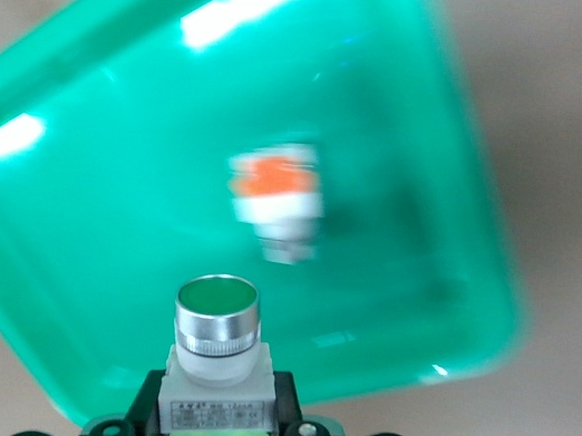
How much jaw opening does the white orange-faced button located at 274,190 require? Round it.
5cm.
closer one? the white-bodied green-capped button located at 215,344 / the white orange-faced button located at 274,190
The white-bodied green-capped button.
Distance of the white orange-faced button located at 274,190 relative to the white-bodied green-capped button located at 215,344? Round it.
12cm.
